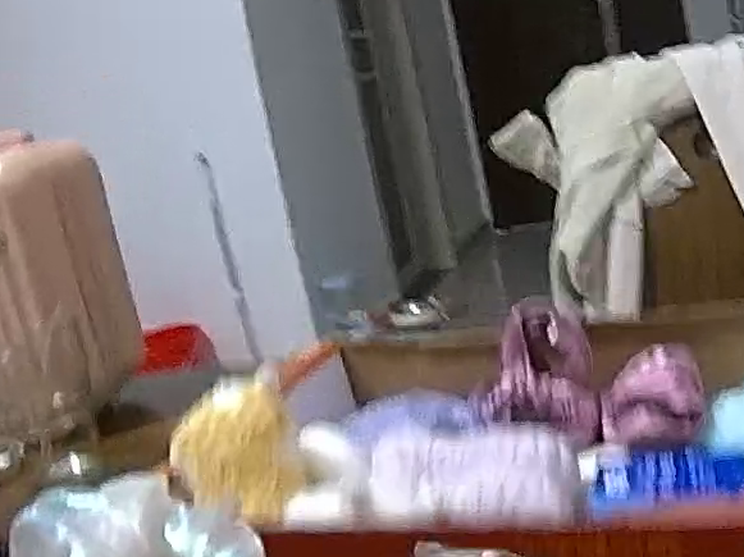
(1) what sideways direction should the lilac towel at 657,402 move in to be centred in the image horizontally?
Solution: left
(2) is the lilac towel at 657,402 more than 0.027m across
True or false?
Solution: true
